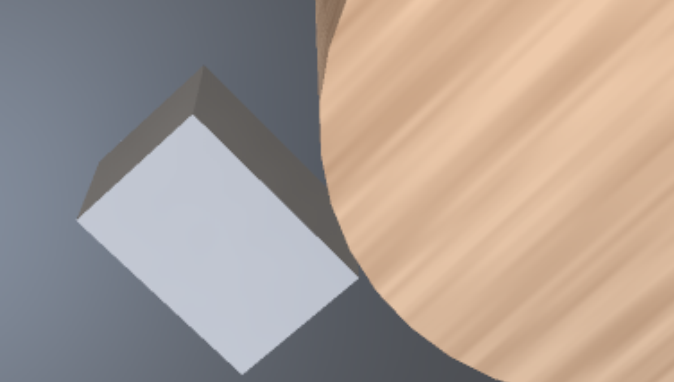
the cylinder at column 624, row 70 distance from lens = 10.2 centimeters
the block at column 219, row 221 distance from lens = 14.8 centimeters
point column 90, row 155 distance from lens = 16.4 centimeters
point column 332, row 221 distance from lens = 15.8 centimeters
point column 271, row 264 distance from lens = 15.0 centimeters
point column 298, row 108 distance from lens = 16.3 centimeters
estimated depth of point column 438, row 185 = 10.5 centimeters
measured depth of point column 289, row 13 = 15.8 centimeters
